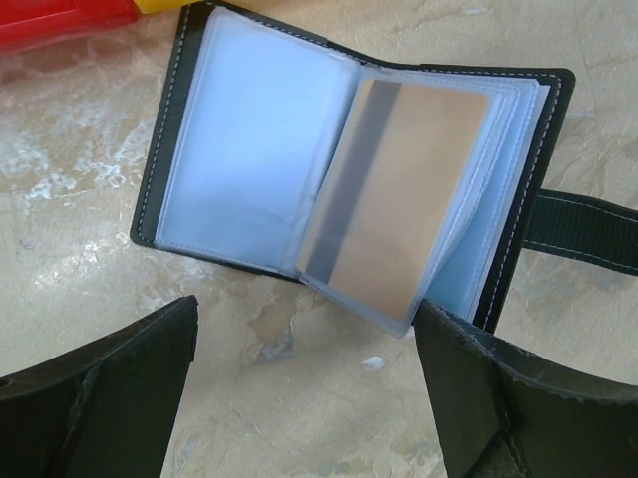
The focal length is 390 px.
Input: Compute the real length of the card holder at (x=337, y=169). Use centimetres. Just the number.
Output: 14.5
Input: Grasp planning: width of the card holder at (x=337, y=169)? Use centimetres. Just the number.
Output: 10.2
